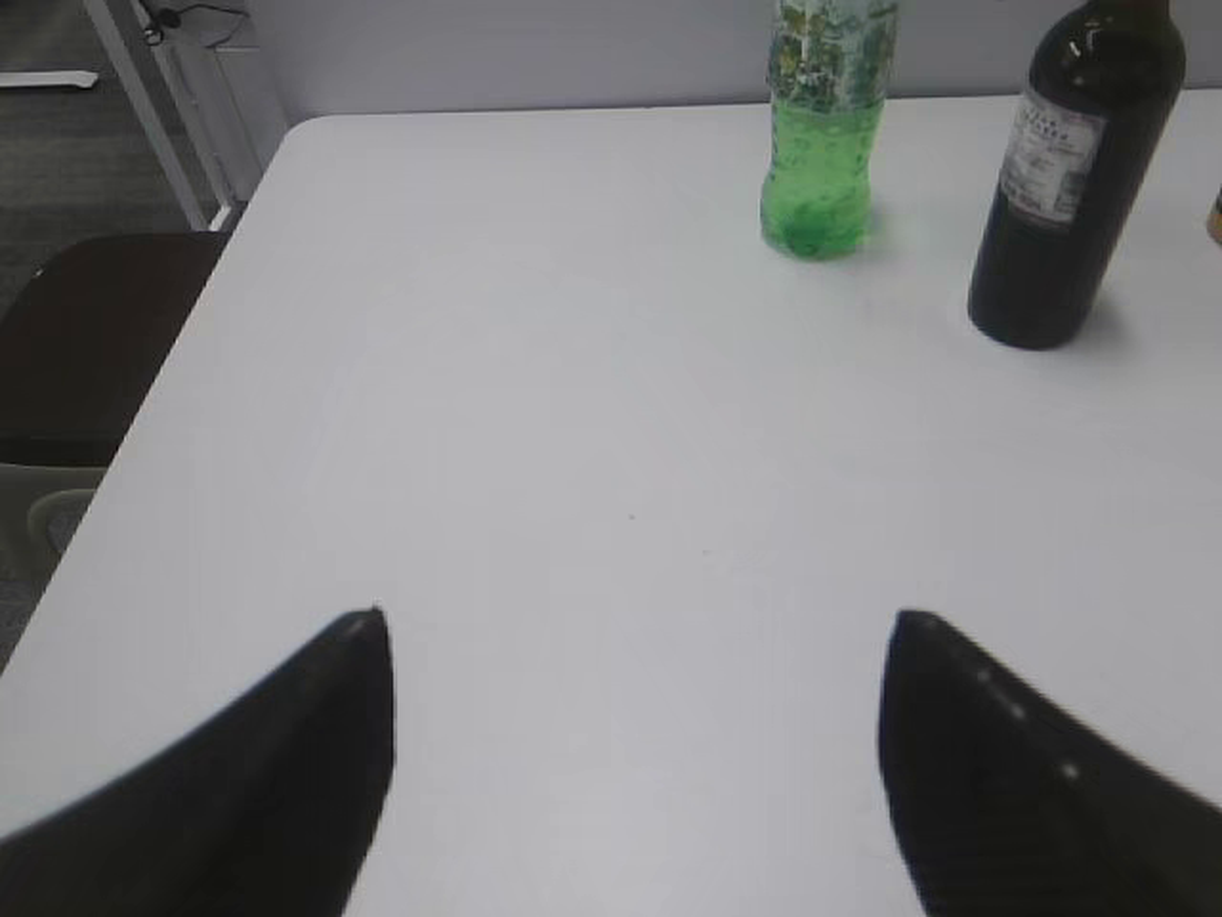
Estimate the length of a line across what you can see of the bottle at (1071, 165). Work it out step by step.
Physical size ≈ 5.7 cm
Endpoints: (1010, 141), (1136, 192)
Size in pixels = sqrt((1136 - 1010)^2 + (192 - 141)^2) = 136 px
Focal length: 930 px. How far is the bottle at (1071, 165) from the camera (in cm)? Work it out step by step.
Depth = focal length * physical size / size in pixels = 930 * 5.7 / 136 = 39.0 cm
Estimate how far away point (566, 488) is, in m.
0.427
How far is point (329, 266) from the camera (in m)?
0.550
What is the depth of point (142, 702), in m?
0.367
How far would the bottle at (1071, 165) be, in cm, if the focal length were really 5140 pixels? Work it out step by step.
Depth = focal length * physical size / size in pixels = 5140 * 5.7 / 136 = 215.4 cm
